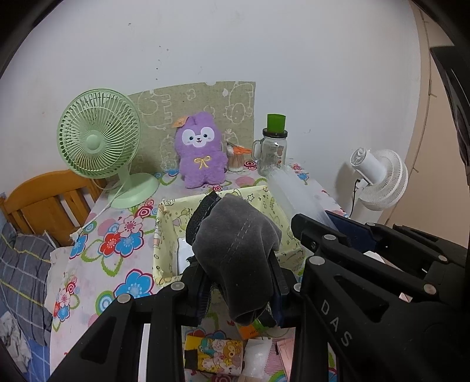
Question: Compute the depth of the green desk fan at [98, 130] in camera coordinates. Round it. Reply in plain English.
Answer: The distance between the lens and the green desk fan at [98, 130] is 0.26 m.

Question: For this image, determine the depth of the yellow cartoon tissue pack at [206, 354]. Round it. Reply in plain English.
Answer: The camera is separated from the yellow cartoon tissue pack at [206, 354] by 0.17 m.

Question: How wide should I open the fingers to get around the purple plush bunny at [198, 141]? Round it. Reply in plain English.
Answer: To grasp the purple plush bunny at [198, 141], the gripper must open about 0.12 m.

